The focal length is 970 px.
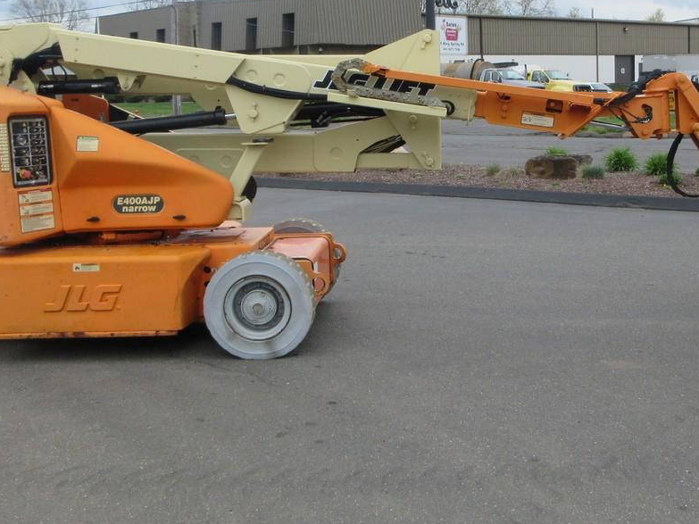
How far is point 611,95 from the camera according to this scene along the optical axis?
258 inches

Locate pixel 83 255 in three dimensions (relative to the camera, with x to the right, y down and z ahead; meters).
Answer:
(-1.70, -0.05, 6.51)

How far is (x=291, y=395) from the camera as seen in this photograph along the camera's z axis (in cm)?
580

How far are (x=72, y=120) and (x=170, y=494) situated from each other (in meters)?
2.86

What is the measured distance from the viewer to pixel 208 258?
6632mm

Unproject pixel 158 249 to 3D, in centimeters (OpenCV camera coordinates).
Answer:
(-125, -9, 662)

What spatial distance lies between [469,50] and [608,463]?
60496mm

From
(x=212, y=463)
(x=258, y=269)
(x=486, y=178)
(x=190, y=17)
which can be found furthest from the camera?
(x=190, y=17)

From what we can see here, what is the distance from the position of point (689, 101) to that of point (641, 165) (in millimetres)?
11524

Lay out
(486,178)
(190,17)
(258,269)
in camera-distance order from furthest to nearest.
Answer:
(190,17)
(486,178)
(258,269)

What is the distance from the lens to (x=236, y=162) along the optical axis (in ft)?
23.1

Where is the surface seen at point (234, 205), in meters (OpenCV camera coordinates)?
(-0.80, -0.40, 6.90)

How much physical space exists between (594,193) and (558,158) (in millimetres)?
2002

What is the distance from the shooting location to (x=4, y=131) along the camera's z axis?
6.27 meters

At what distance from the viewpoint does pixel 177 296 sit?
21.1ft

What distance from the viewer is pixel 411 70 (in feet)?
22.1

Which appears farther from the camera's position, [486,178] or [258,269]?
[486,178]

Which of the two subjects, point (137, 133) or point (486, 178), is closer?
point (137, 133)

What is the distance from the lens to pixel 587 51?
6922 cm

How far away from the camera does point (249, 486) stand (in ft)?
15.0

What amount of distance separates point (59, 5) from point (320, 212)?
7174 centimetres

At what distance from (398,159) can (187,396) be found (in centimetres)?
244

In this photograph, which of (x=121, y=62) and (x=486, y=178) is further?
(x=486, y=178)
